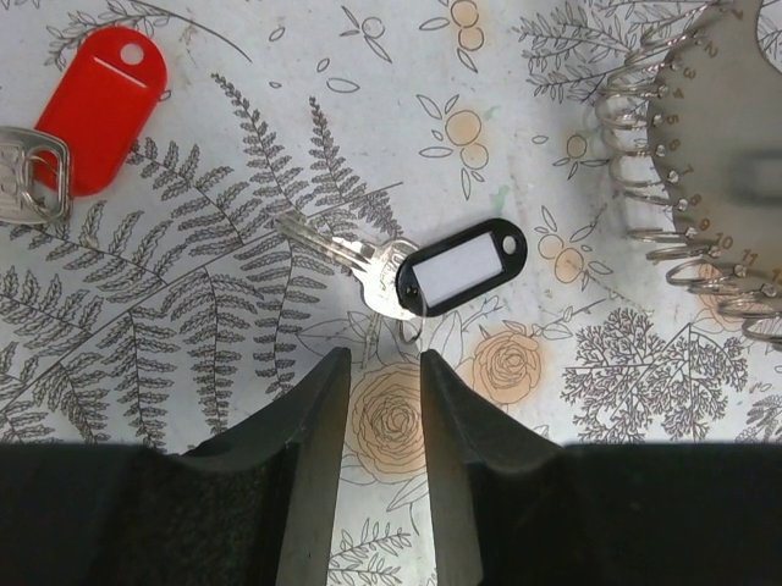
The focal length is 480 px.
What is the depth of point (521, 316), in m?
0.17
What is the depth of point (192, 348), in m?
0.14
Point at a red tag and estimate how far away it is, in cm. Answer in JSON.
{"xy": [102, 104], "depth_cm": 12.7}
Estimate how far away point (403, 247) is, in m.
0.15
